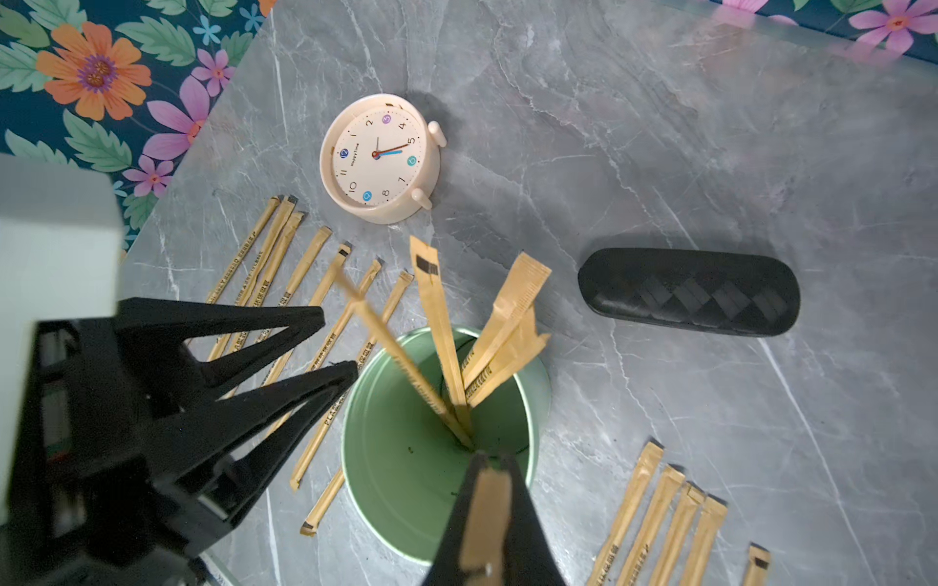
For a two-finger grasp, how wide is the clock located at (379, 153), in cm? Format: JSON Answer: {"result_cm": 13.3}
